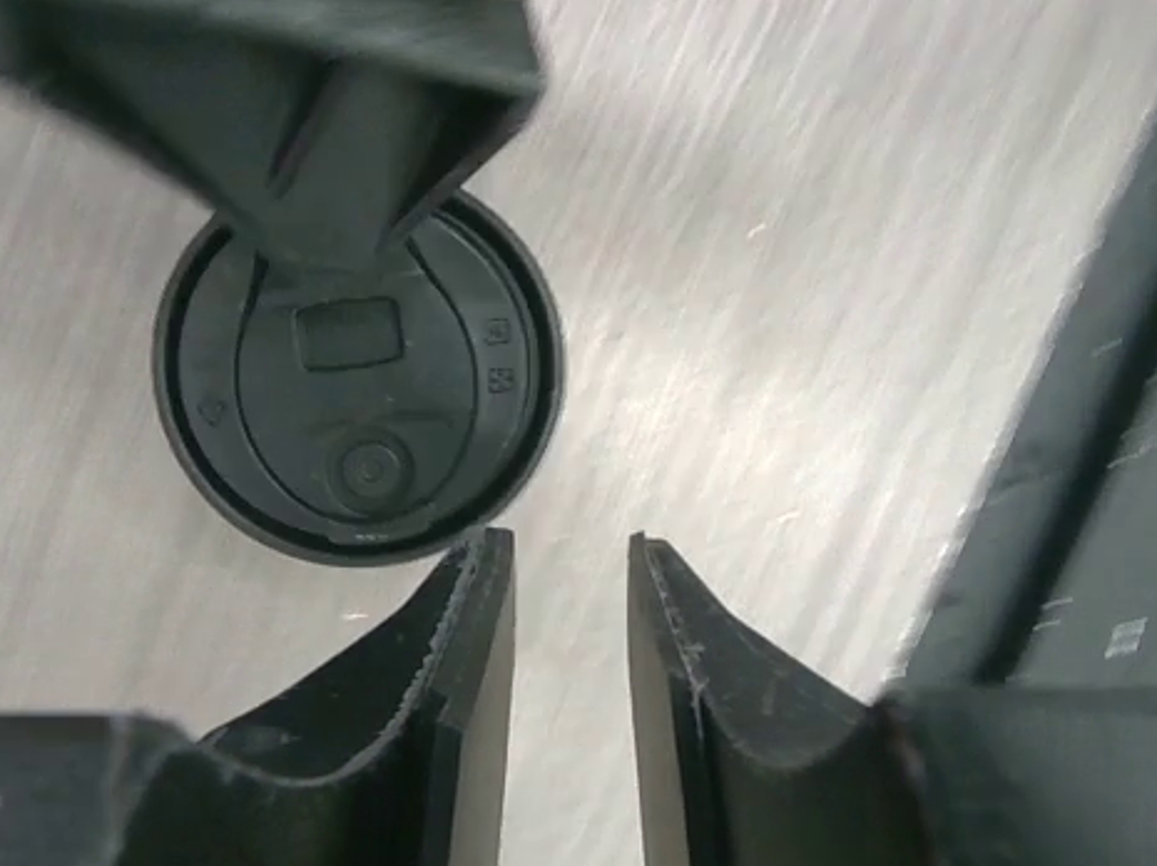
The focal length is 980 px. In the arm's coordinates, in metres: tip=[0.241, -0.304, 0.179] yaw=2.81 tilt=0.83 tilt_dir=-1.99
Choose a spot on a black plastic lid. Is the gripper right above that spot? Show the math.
Black plastic lid: at (357, 416)
Going straight down, the gripper lands at: (523, 466)
Offset right in the image ≈ -0.038 m
Offset up in the image ≈ 0.020 m
Image right, in the arm's axes = (cos(yaw), sin(yaw)) = (cos(2.81), sin(2.81)) = (-0.946, 0.326)
Image up, in the arm's axes = (-sin(yaw), cos(yaw)) = (-0.326, -0.946)
Move = offset right × image right + offset up × image up = -0.038 × (-0.946, 0.326) + 0.020 × (-0.326, -0.946) = (0.029, -0.031) m
Goal = tip + move = (0.241, -0.304) + (0.029, -0.031) = (0.270, -0.335) m
Length of the move = √(0.029² + (-0.031)²) = 0.042 m
Lined up (within 0.02 m)? 0.042 ≥ 0.02, so no
